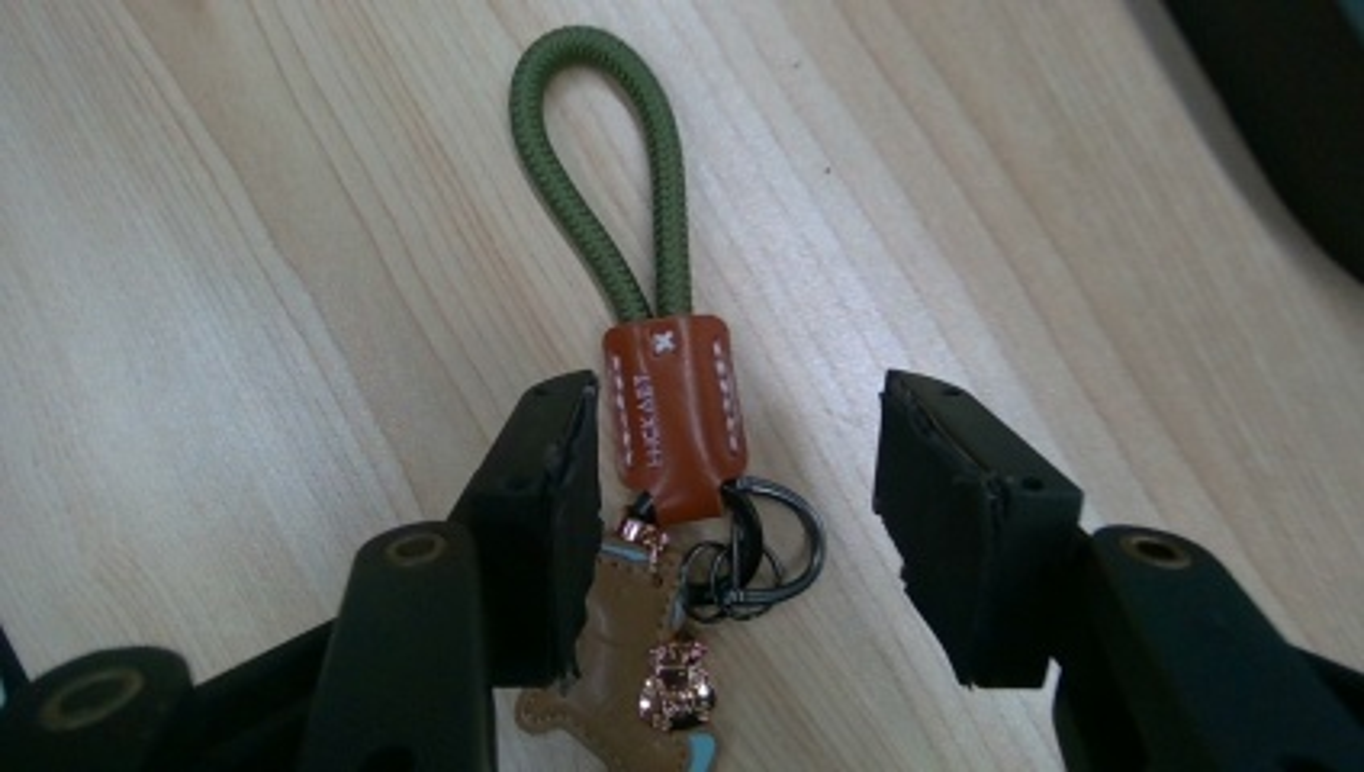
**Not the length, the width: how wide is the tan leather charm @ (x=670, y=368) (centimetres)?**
roughly 2.4 centimetres

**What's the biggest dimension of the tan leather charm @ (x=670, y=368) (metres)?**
Best guess, 0.038 metres.

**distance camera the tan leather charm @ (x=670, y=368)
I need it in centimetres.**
Somewhere near 13.4 centimetres.

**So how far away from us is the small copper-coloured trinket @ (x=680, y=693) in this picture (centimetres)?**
The camera is 13.6 centimetres from the small copper-coloured trinket @ (x=680, y=693).

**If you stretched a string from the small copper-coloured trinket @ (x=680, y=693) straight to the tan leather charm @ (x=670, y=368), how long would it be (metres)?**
Close to 0.064 metres.

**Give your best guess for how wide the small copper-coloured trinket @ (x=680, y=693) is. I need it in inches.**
Best guess: 0.5 inches.

